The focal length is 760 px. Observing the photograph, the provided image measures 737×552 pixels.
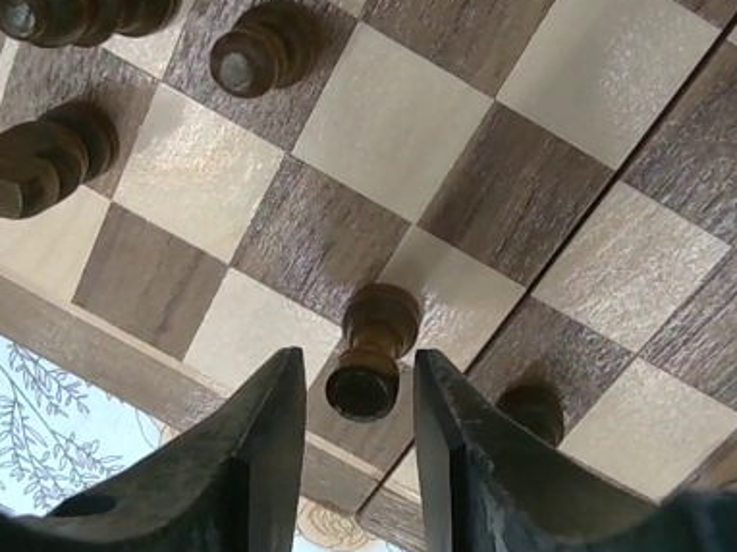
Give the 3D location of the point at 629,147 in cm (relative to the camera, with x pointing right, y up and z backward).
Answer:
(5.0, 2.5, -14.6)

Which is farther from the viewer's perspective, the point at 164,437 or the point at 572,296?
the point at 164,437

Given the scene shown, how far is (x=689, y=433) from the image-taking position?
0.172 meters

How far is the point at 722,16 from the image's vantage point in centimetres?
13.3

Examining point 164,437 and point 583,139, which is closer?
point 583,139

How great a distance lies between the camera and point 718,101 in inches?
5.48

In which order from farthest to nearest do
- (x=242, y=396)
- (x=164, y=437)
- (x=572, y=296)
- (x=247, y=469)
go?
(x=164, y=437) → (x=572, y=296) → (x=242, y=396) → (x=247, y=469)

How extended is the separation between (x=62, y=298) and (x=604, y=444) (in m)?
0.133

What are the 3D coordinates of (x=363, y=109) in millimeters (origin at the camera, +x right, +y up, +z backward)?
(-1, 33, -150)

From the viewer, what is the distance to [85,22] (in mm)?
118

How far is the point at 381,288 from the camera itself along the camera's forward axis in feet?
0.543

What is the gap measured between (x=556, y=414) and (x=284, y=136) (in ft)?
0.278

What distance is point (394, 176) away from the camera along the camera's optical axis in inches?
6.11

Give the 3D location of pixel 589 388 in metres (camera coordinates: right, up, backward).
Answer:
(0.050, -0.025, -0.170)

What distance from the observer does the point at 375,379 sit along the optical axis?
0.147 metres

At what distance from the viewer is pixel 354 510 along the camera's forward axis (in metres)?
0.197

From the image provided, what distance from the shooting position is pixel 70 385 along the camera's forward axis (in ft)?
0.741

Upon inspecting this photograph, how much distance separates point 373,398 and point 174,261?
59 millimetres

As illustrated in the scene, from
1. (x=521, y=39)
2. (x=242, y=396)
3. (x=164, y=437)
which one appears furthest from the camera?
(x=164, y=437)

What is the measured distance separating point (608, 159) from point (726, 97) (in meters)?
0.023

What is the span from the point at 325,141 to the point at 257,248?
29mm

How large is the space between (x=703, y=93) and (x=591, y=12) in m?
0.026

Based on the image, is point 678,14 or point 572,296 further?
point 572,296
